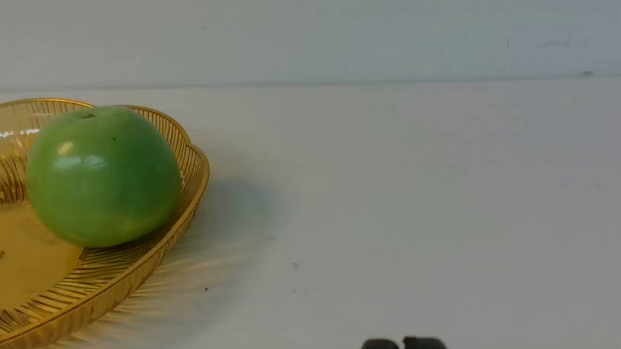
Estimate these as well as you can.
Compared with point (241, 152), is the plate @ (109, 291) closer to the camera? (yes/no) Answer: yes
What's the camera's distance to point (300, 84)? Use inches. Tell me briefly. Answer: Depth: 23.0 inches.
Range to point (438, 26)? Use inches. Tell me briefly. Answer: I'd estimate 21.5 inches.
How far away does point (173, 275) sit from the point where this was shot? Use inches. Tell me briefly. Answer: It's about 15.3 inches away.
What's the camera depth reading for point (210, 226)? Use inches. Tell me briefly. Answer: Roughly 16.7 inches.
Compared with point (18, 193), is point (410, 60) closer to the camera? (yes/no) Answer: no
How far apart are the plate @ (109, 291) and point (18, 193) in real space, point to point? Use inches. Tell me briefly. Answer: About 6.4 inches, straight-line.
